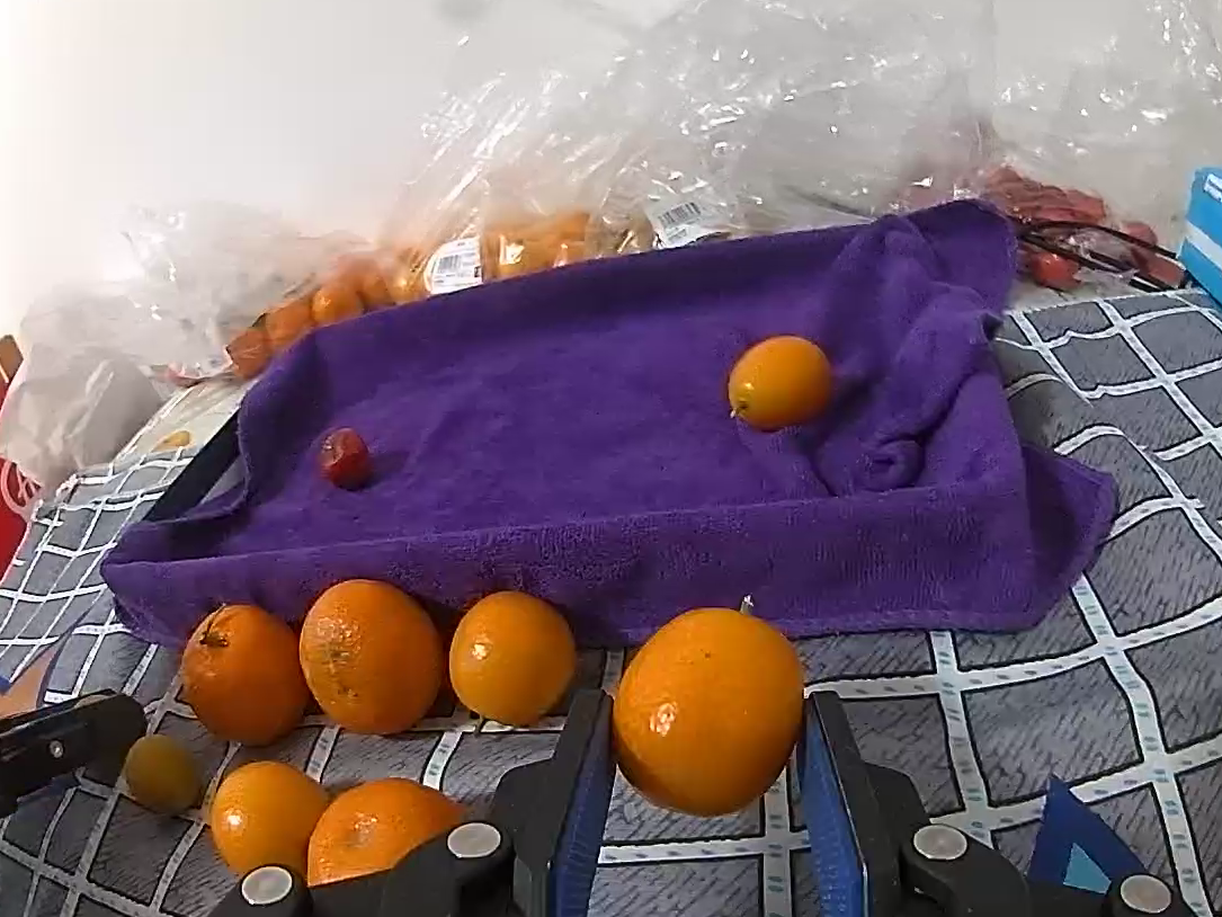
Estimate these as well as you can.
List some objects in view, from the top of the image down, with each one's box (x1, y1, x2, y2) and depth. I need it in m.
1. purple towel: [104, 202, 1114, 644]; 0.261 m
2. small red fruit: [1026, 250, 1080, 291]; 0.303 m
3. small red fruit: [319, 428, 371, 490]; 0.255 m

